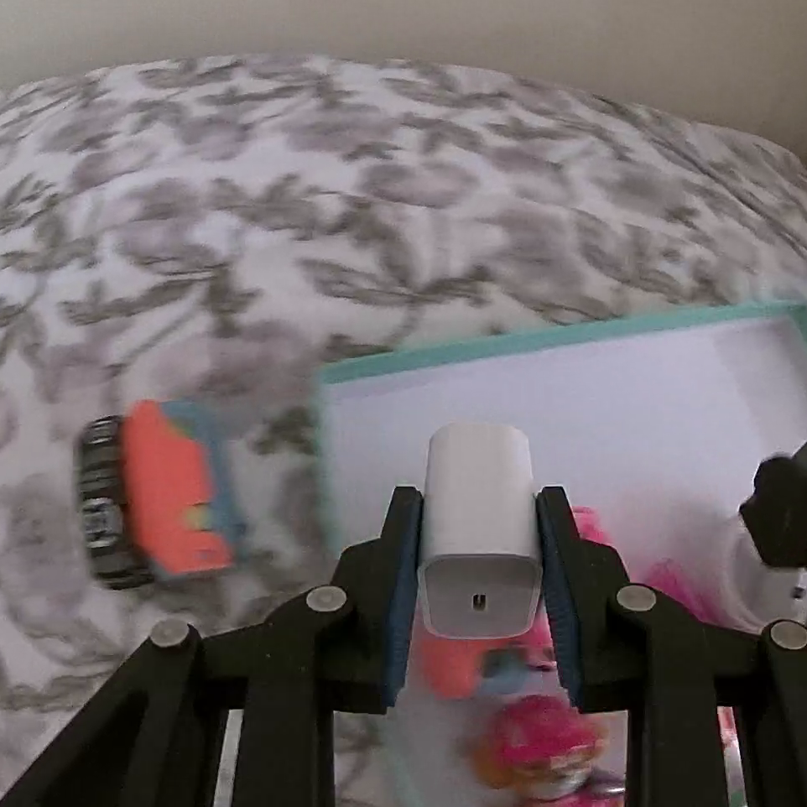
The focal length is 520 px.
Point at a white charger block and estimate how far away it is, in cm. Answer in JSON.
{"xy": [477, 534], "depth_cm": 10.4}
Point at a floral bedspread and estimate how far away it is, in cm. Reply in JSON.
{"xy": [398, 194], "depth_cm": 28.4}
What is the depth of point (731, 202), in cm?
36.0
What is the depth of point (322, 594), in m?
0.079
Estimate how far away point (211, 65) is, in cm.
32.3
